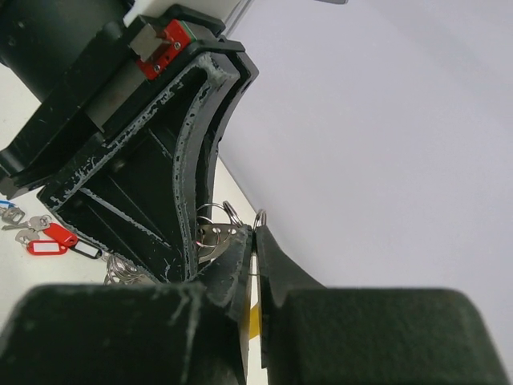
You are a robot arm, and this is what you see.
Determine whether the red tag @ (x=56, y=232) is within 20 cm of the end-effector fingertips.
No.

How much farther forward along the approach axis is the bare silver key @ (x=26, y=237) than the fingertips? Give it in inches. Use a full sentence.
Ignoring sideways offset, the bare silver key @ (x=26, y=237) is ahead of the fingertips along the gripper's axis by 5.3 in.

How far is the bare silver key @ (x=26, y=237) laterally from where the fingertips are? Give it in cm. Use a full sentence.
The arm's lateral step to align the jaws with the bare silver key @ (x=26, y=237) is 30.6 cm left.

